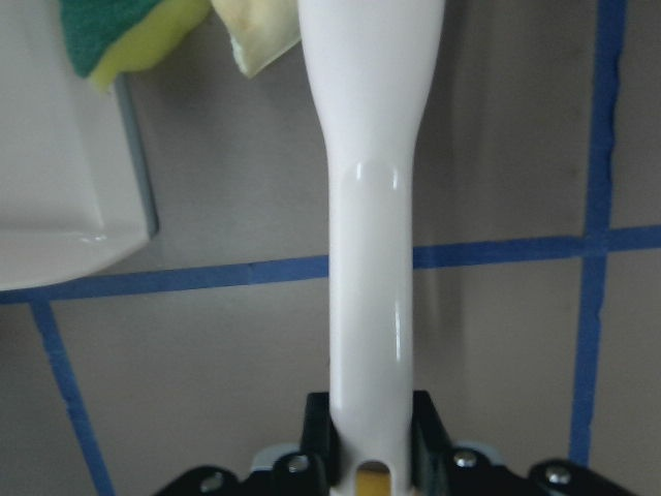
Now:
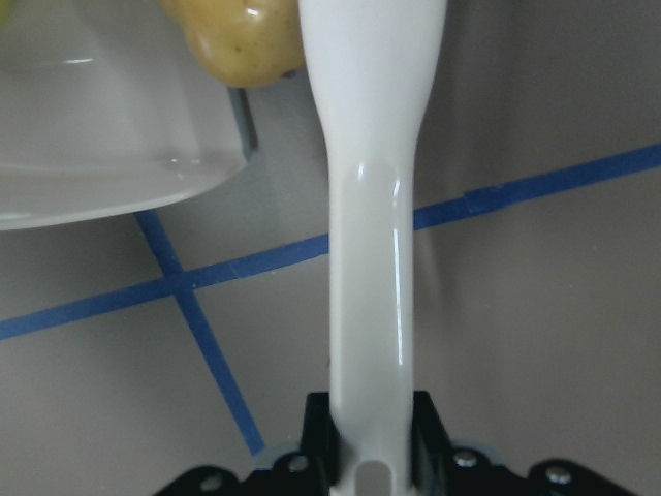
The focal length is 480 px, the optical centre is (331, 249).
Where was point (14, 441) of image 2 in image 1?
out of view
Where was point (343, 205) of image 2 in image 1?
moved
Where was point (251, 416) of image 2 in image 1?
out of view
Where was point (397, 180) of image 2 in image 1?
moved
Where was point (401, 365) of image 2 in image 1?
moved
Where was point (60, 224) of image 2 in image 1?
out of view
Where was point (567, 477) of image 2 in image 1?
on the gripper
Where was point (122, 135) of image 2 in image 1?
out of view
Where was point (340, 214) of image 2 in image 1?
moved
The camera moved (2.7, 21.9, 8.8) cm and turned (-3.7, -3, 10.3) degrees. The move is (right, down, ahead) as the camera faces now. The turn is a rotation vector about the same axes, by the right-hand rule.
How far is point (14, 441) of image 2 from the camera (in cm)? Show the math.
Same point in image 1: out of view, so can't triangulate
Depth by eye: about 26.9 cm
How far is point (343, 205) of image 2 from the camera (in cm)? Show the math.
Same point in image 1: it moved, so can't triangulate
Depth by eye: about 13.2 cm
